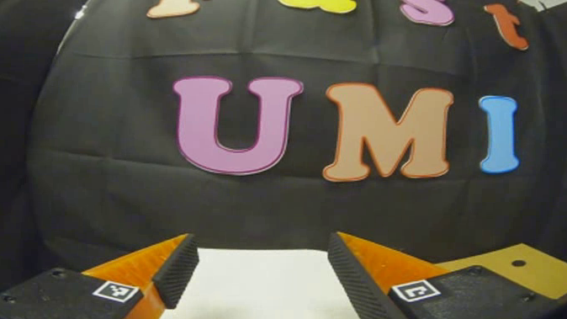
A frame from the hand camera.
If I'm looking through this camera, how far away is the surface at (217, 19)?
61.7 centimeters
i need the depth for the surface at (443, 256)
64.5 centimeters
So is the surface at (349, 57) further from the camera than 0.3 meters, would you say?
yes
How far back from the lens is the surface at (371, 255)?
12.1 centimeters
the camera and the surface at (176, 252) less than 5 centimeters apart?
no
